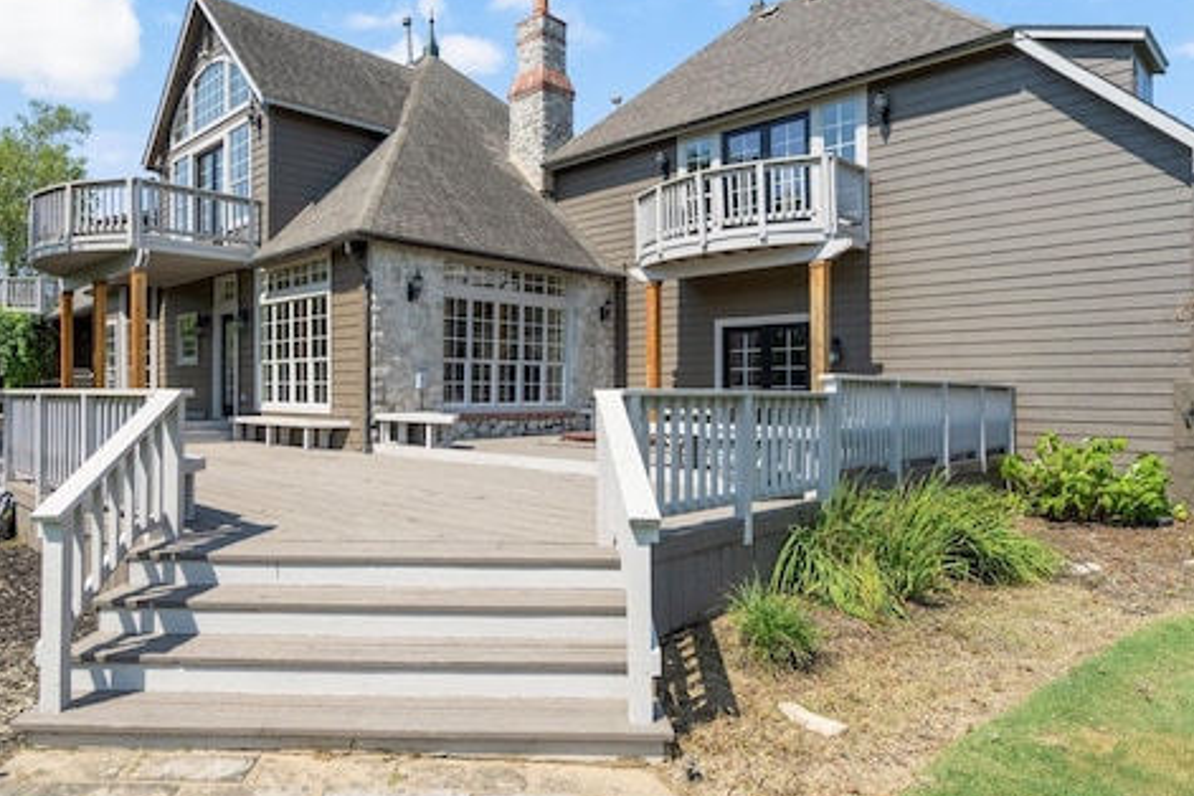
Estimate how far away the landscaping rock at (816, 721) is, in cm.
367.0
